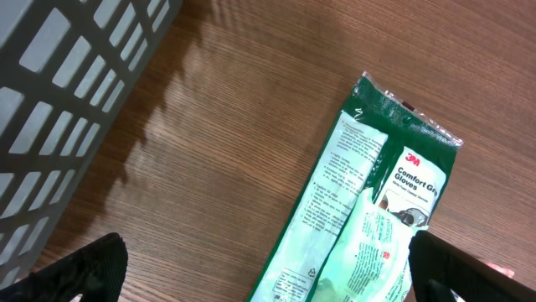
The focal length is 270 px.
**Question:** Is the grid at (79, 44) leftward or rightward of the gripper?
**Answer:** To reach the grid at (79, 44), the hand has to go left.

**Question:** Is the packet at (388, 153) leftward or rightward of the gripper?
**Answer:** To reach the packet at (388, 153), the hand has to go right.

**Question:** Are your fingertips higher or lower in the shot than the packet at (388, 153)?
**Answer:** In the shot, the fingertips appear lower than the packet at (388, 153).

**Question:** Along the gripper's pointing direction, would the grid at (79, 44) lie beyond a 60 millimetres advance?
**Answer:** Yes

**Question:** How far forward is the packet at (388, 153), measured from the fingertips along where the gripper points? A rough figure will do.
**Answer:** The approach-axis offset between the TCP and the packet at (388, 153) is 17 centimetres.

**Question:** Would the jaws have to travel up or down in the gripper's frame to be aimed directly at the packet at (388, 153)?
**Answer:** In gripper coordinates, the vertical direction toward the packet at (388, 153) is down.

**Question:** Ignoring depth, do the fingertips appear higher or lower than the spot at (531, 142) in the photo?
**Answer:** The fingertips are lower in the photo.

